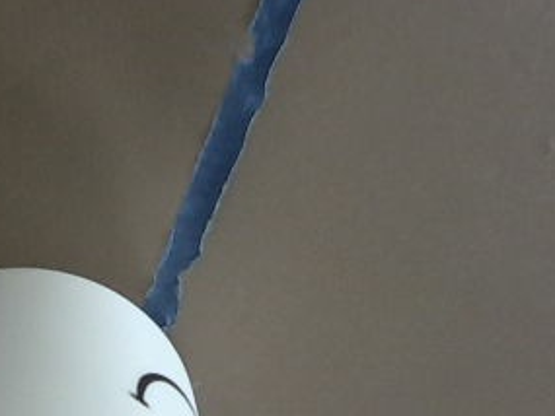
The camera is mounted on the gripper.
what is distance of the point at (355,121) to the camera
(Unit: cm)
22.6cm
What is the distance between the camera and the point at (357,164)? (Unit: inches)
9.0in
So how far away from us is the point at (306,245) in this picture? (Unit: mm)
234mm
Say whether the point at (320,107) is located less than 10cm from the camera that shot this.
nope
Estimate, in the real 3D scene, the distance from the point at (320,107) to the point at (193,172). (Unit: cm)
3.5cm
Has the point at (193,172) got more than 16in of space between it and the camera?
nope
